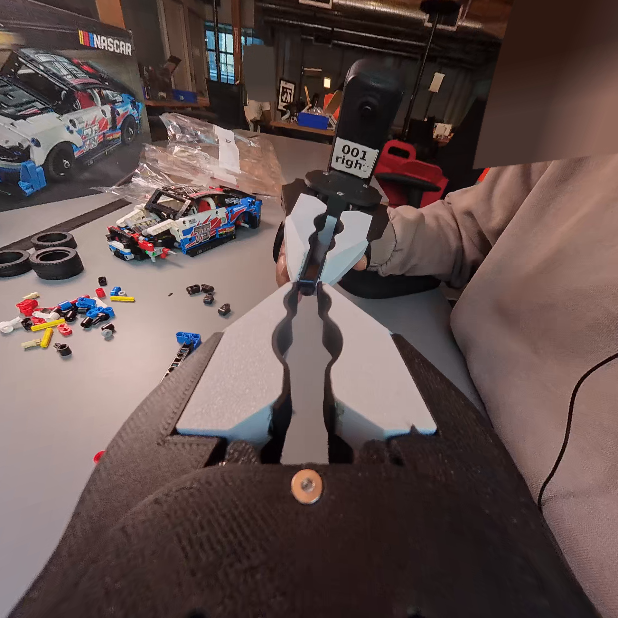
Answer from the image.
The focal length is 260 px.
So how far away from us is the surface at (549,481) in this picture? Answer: 170mm
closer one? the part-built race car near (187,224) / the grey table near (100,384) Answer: the grey table
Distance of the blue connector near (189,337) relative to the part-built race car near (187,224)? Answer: 214mm
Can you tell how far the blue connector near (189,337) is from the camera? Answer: 233mm
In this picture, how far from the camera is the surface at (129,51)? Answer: 489mm
